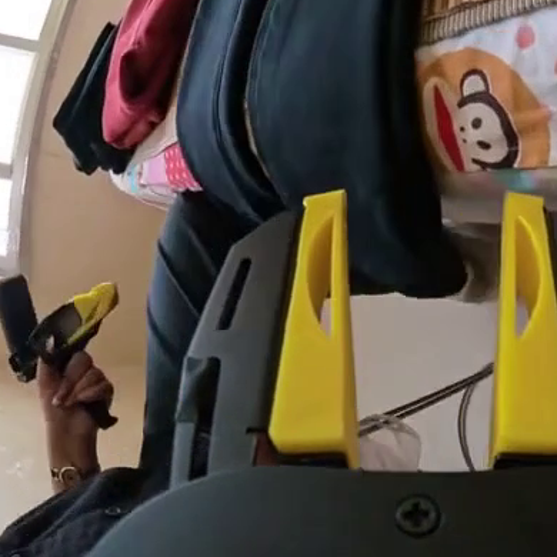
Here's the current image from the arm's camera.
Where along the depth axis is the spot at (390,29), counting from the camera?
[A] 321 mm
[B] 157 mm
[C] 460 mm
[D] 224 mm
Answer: B
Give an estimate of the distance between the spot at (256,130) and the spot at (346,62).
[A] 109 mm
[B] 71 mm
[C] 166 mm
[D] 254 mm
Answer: A
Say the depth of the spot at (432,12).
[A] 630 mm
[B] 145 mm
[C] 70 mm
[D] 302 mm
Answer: B
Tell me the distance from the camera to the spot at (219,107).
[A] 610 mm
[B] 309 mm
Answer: B
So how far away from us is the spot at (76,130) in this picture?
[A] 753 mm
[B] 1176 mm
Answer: A
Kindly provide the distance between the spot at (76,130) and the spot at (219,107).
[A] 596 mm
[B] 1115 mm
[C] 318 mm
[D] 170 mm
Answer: A
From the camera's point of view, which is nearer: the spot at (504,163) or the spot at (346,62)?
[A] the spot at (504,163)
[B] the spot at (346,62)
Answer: A
